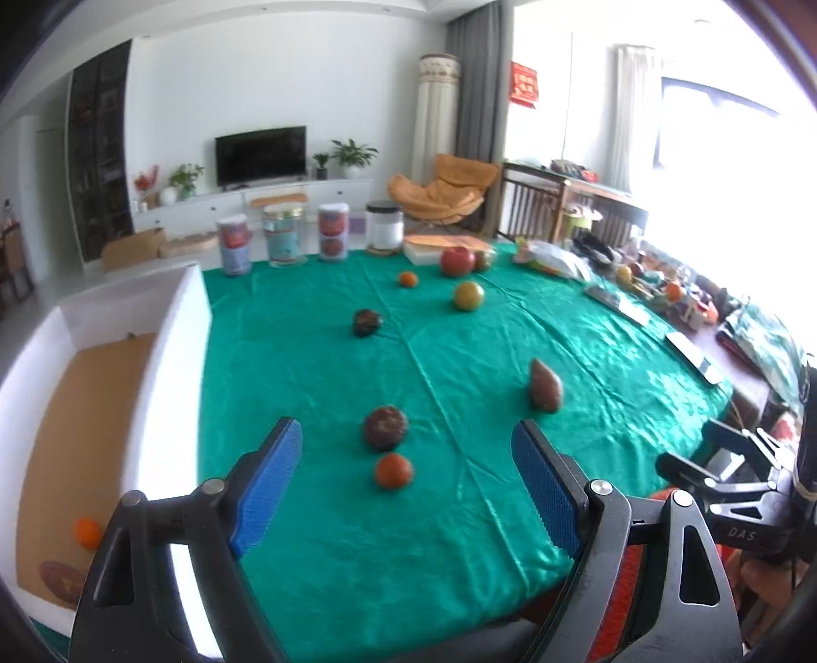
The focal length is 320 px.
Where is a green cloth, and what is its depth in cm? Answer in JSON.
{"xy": [358, 571], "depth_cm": 18.6}
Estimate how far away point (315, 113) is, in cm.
225.6
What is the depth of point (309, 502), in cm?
23.2
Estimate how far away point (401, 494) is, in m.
0.25
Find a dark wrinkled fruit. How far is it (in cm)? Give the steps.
Position in the image: (387, 424)
Edge pixels: (370, 445), (400, 410)
Apparent size = √((400 − 370)² + (445 − 410)²) = 46 px
True size ≈ 4.3 cm
Distance from the camera = focal length × true size ÷ apparent size = 320 × 4.3 ÷ 46 = 29.9 cm
